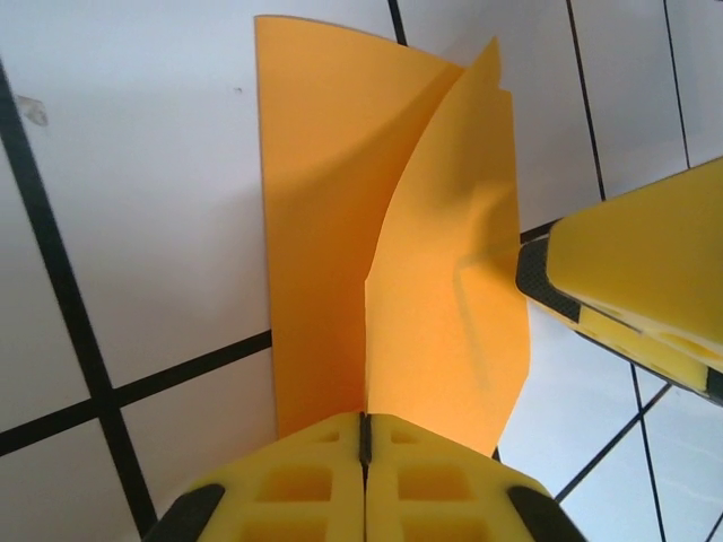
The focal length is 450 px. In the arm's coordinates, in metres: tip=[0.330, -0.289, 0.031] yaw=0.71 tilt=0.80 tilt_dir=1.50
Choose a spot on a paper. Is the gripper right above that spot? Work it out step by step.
Paper: at (452, 272)
Going straight down, the gripper lands at: (315, 416)
Error right in the picture ≈ 0.047 m
Error up in the picture ≈ 0.038 m
Picture right, in the arm's axes = (cos(yaw), sin(yaw)) = (cos(0.71), sin(0.71)) = (0.758, 0.652)
Picture up, in the arm's axes = (-sin(yaw), cos(yaw)) = (-0.652, 0.758)
Move = error right × picture right + error up × picture up = 0.047 × (0.758, 0.652) + 0.038 × (-0.652, 0.758) = (0.011, 0.059) m
Target = tip + move = (0.330, -0.289) + (0.011, 0.059) = (0.341, -0.230) m
Distance to move = √(0.011² + 0.059²) = 0.060 m
Lined up (within 0.02 m)? 0.060 ≥ 0.02, so no
